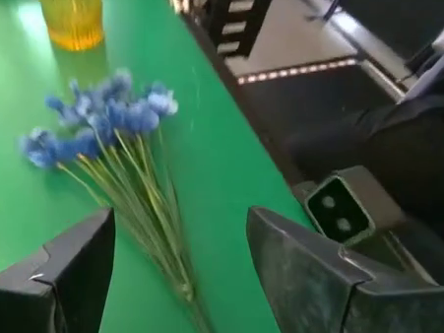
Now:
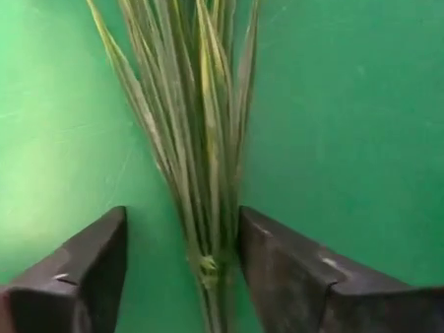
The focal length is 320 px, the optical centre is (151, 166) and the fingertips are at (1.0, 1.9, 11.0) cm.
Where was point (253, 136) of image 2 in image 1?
[190, 235]
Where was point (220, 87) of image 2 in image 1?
[162, 206]
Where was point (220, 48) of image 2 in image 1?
[157, 192]
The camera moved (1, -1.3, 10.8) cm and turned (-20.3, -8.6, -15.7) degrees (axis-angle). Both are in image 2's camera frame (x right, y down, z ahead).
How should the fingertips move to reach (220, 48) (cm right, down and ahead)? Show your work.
Match in image 1: (157, 192)
Lens distortion: small
With the camera's turn undone = (157, 192) rotated by (20.3, 8.6, 15.7) degrees = (215, 85)
Disparity in y = 85 - 48 = 37 px
Pixels from centre = 85 - 166 = -81 px
Depth = (focal length · move down - pixels from centre · move ahead) / disparity = (320 · (-1.3) - (-81) · 10.8) / 37 = (-416 - (-874.8)) / 37 = 458.8 / 37 = 12.4 cm
Right of the camera = (x - centre x) · depth / focal length = (220 - 151) · 12.4 / 320 = 2.7 cm
Down from the camera = (y - centre y) · depth / focal length = (48 - 166) · 12.4 / 320 = -4.6 cm
From the fingertips = (right, down, depth) - fingertips = (2.7, -4.6, 12.4) - (1.0, 1.9, 11.0) = (1.7, -6.5, 1.4) cm
Would closing now pinch that exact spot? no
